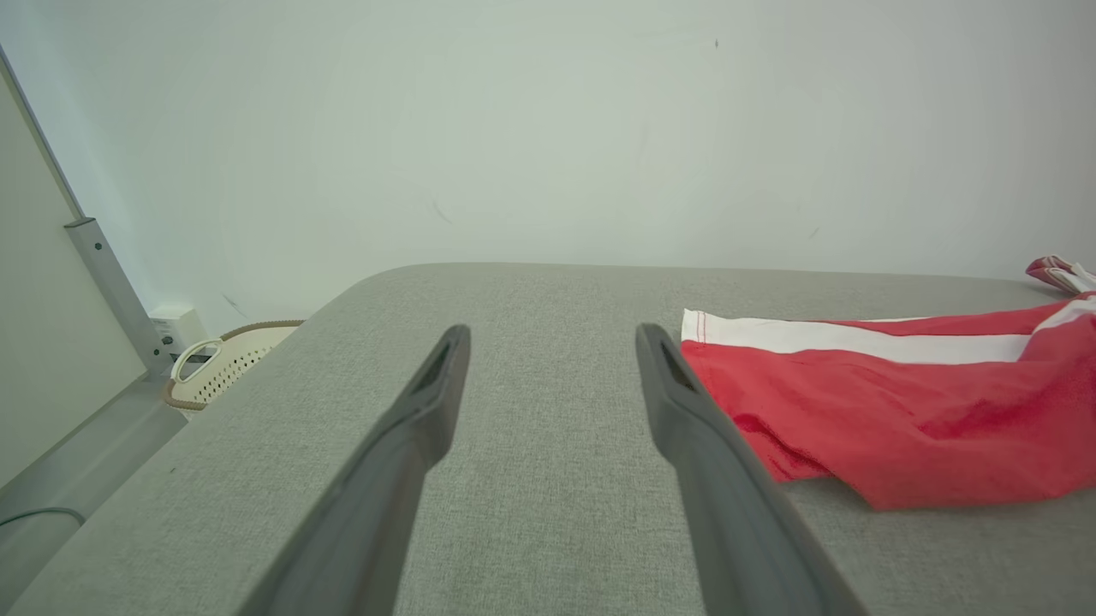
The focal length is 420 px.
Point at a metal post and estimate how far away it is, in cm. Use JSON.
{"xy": [111, 292], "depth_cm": 69.2}
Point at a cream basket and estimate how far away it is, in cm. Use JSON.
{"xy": [214, 371], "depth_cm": 71.4}
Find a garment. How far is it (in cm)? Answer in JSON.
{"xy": [900, 411], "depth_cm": 20.9}
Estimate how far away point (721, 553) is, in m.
0.061
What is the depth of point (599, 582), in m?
0.182
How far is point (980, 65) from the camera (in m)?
0.469
